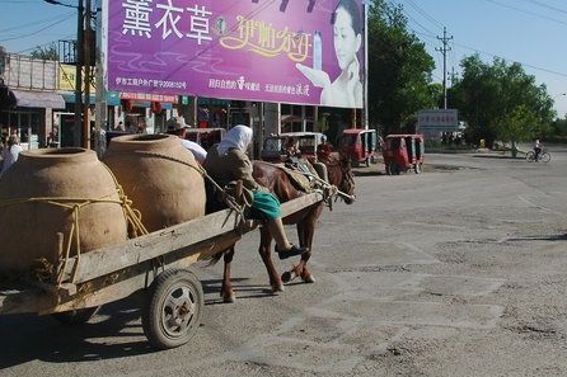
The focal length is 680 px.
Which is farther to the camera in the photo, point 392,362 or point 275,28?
point 275,28

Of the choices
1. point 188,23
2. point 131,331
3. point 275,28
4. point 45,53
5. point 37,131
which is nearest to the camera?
point 131,331

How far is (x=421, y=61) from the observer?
51.8 meters

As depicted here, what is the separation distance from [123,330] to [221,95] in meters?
17.0

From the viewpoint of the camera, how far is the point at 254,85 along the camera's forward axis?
24196 millimetres

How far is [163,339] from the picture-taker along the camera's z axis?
17.7 ft

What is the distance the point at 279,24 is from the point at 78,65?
30.3ft

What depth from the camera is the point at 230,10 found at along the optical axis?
22.4 m

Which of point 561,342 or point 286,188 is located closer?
point 561,342

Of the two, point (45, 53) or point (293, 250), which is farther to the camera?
point (45, 53)

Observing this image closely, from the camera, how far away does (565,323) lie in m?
6.25

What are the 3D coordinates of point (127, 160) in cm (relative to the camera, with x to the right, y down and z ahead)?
(-125, -23, 552)

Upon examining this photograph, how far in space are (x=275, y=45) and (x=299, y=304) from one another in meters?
19.3

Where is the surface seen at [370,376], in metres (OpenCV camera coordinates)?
(0.63, 1.35, 4.92)

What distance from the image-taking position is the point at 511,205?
17.6m

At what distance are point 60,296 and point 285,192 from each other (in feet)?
11.2

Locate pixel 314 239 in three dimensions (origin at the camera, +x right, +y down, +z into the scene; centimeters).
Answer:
(53, 85, 1143)

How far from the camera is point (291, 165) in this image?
8005mm

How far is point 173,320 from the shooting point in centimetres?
554

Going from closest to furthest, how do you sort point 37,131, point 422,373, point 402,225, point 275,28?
1. point 422,373
2. point 402,225
3. point 275,28
4. point 37,131

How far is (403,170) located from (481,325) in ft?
81.4

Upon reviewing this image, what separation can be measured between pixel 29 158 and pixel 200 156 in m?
2.10

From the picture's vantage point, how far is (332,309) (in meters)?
6.83
